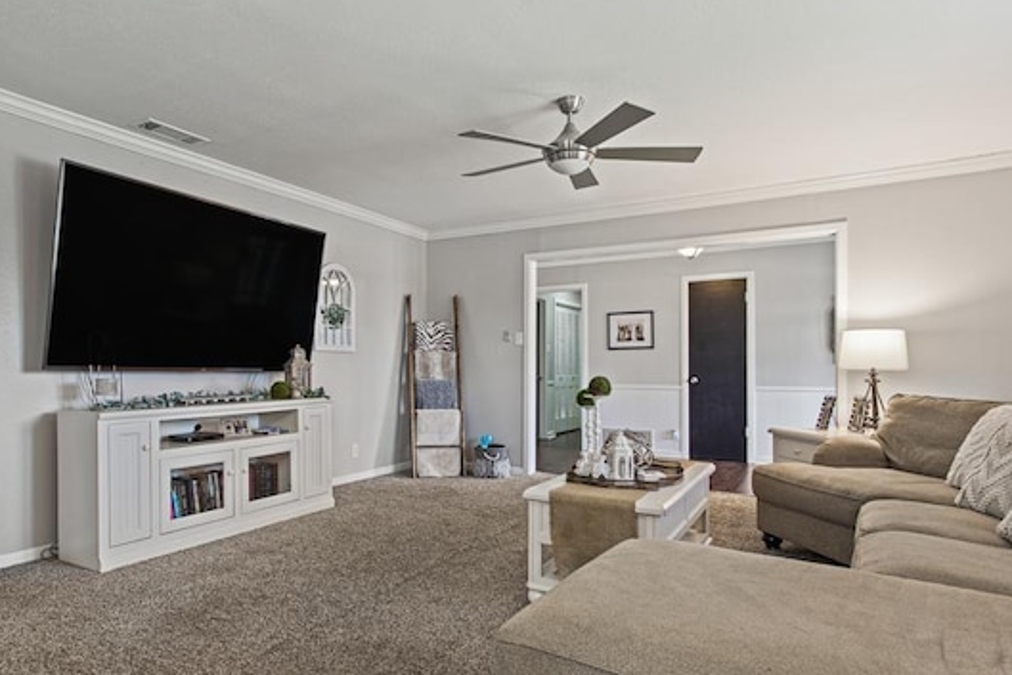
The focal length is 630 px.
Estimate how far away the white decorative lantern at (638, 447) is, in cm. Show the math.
Edge pixels: (602, 448), (652, 448)
Physical size ≈ 24.2 cm
Apparent size = 652 - 602 = 50 px
Depth = focal length * physical size / apparent size = 630 * 24.2 / 50 = 304.9 cm
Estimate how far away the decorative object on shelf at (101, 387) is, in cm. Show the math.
Edge pixels: (79, 386), (122, 386)
Physical size ≈ 24.8 cm
Apparent size = 122 - 79 = 43 px
Depth = focal length * physical size / apparent size = 630 * 24.8 / 43 = 363.3 cm
